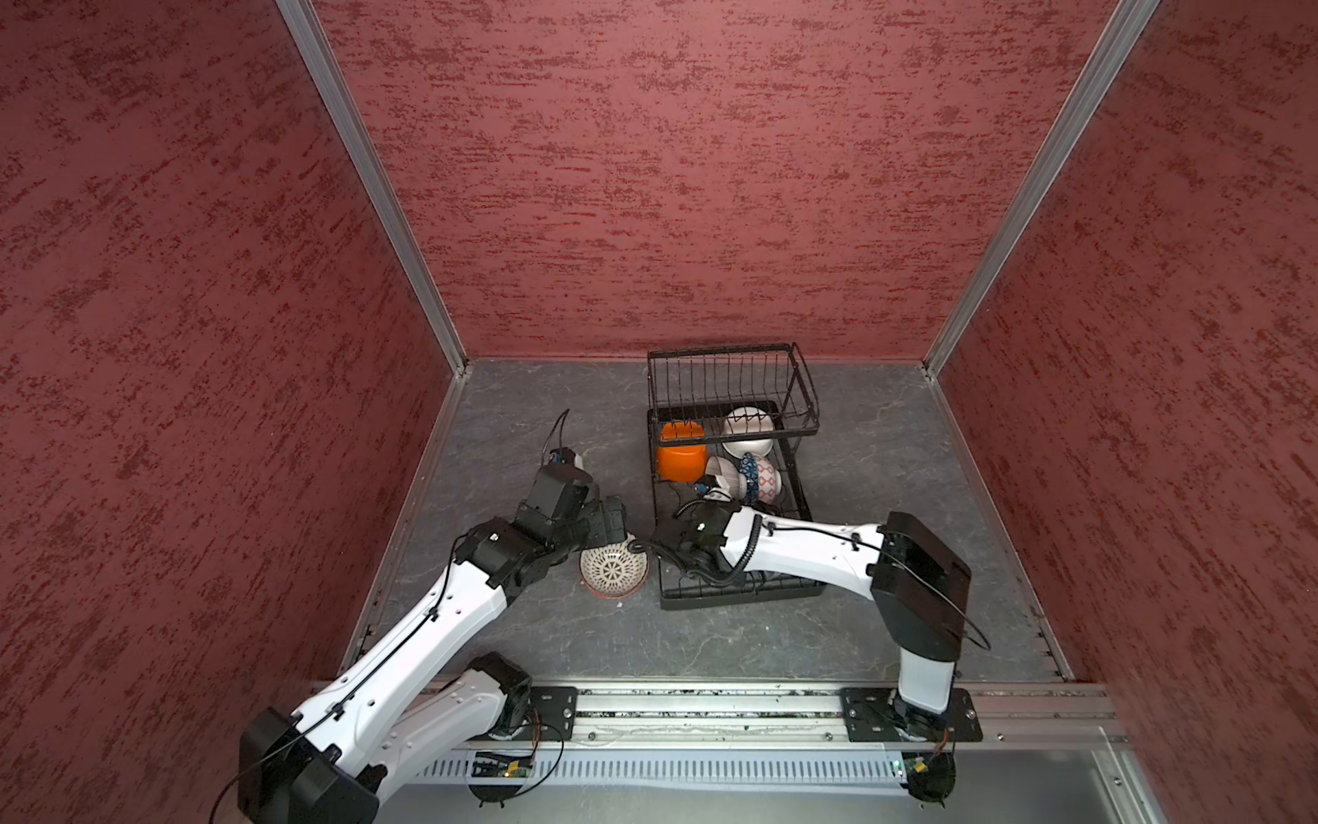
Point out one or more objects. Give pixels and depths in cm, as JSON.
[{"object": "blue patterned bowl", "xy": [762, 479], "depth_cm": 89.3}, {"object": "white bowl", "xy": [760, 448], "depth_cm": 101.1}, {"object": "orange bowl", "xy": [683, 463], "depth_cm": 97.2}, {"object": "black wire dish rack", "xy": [719, 420], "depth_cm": 109.0}, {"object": "aluminium mounting rail", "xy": [613, 713], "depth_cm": 76.4}, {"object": "perforated cable duct", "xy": [442, 766], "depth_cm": 71.2}]
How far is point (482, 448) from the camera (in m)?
1.07
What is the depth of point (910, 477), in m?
1.03
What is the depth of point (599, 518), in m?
0.70
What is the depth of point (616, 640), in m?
0.82
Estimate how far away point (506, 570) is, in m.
0.51
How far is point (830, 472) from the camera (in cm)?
104.1
